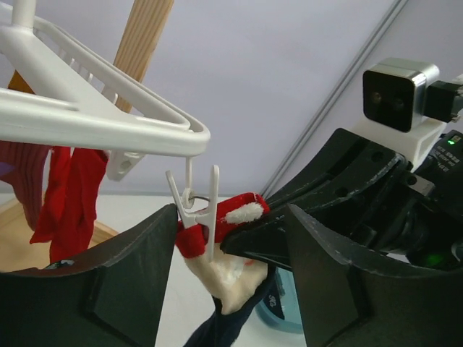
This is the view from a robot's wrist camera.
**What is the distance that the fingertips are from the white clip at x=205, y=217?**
0.6 inches

